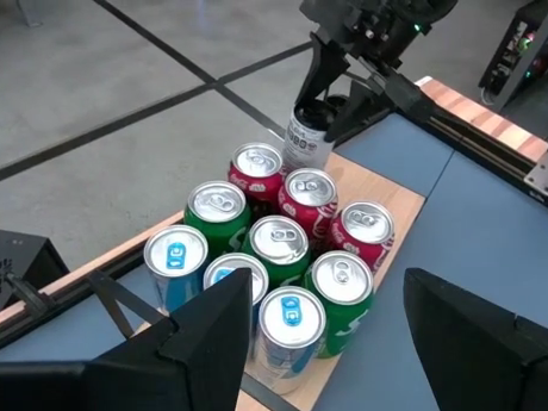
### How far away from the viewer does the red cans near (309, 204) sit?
Around 39.0 centimeters.

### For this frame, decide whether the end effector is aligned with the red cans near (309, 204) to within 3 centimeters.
No.

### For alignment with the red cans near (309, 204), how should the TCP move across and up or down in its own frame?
0.5 centimeters right and 6.5 centimeters down.

